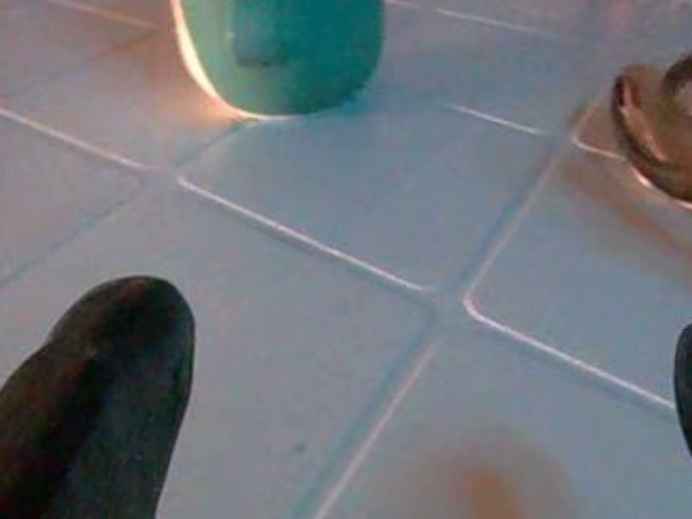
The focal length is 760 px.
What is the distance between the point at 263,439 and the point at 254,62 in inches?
5.49

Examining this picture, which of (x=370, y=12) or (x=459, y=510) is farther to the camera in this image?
(x=370, y=12)

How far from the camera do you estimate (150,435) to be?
3.33 inches

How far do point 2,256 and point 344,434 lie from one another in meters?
0.118

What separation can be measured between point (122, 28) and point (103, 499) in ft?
1.139

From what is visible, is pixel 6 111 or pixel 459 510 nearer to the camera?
pixel 459 510

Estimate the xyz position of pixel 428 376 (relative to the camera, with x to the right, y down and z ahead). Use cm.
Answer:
(1.9, 2.6, 17.1)

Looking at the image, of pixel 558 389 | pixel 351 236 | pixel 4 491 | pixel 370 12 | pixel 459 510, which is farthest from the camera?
pixel 370 12

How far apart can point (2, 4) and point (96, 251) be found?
0.278 m

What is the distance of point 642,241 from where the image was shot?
0.698 feet

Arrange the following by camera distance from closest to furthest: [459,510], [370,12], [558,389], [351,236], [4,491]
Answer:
[4,491] < [459,510] < [558,389] < [351,236] < [370,12]

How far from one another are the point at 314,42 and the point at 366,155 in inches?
1.61

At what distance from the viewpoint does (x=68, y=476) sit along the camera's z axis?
65 mm

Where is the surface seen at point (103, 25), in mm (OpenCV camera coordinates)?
(-121, -117, 386)

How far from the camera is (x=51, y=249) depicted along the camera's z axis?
21.8 centimetres

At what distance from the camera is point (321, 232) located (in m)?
0.222

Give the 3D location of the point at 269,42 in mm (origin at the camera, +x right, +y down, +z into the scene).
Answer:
(-24, -69, 243)

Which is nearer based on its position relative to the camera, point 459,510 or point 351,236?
point 459,510

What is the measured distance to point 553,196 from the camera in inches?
9.25

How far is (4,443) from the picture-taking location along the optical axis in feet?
0.216

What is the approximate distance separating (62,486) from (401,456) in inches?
3.80

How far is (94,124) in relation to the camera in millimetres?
288

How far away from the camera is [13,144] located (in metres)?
0.275
